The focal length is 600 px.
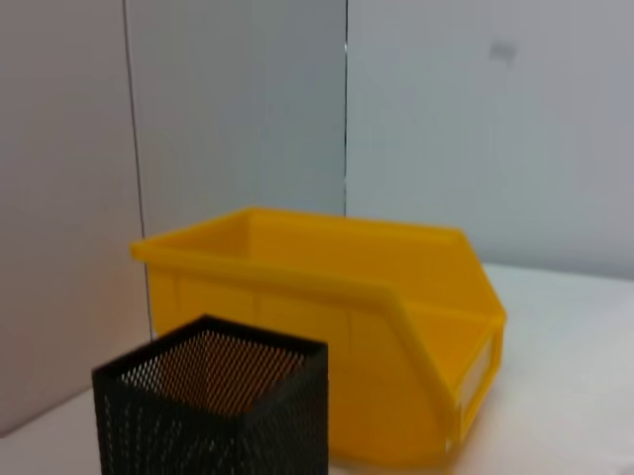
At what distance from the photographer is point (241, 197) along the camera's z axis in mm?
609

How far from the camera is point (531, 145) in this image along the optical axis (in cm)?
73.8

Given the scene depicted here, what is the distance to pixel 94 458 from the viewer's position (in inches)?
14.59

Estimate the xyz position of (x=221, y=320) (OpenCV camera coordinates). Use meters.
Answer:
(-0.043, 0.039, 0.295)

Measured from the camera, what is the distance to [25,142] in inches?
15.24

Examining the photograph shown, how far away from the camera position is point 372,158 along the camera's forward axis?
81.7 centimetres

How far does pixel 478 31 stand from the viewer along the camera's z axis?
0.733 metres

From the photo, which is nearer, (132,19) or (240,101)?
(132,19)

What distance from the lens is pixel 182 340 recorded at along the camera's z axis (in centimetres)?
28.5

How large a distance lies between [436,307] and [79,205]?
265mm

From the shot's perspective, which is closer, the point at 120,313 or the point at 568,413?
the point at 568,413

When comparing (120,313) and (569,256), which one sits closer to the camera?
(120,313)

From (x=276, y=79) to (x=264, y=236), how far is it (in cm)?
23.0

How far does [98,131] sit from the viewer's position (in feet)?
1.440

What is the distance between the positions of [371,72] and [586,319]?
1.335ft

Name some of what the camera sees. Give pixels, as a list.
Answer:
- pen holder (212, 405)

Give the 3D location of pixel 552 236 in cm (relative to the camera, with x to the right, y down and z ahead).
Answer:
(29.9, -0.5, 75.1)

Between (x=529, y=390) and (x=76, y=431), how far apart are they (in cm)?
31.7
